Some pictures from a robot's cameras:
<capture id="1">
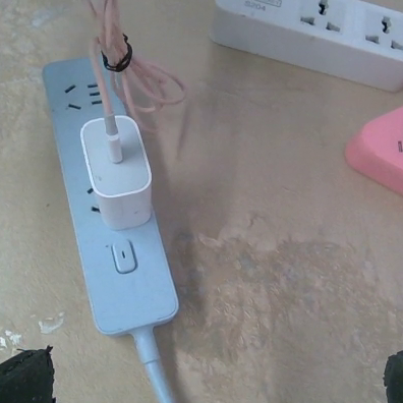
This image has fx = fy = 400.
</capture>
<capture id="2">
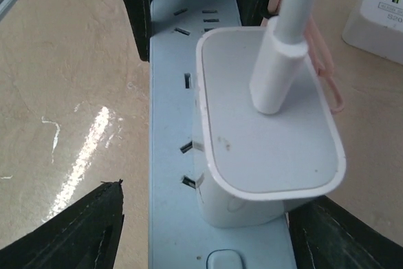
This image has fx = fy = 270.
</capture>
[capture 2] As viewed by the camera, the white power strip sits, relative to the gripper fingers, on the right.
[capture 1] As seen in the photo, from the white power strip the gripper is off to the left.
